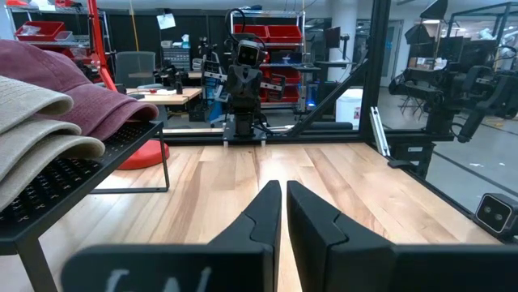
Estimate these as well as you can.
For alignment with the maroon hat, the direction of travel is left.
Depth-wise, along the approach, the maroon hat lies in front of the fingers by 254 millimeters.
